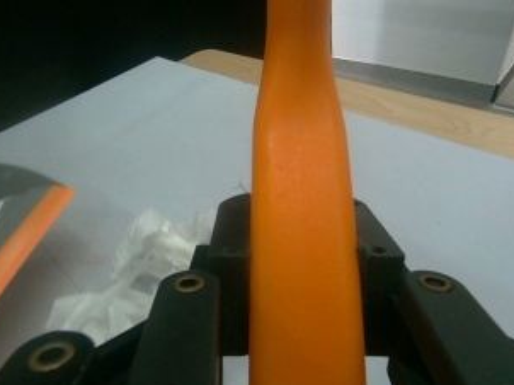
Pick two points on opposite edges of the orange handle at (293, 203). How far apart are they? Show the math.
True size ≈ 2.1 cm
Edges: (253, 205), (351, 202)
Size in the image = √((351 − 253)² + (205 − 202)²) = 98 px
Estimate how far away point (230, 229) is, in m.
0.09
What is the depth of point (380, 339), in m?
0.08
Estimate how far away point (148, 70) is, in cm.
54.2
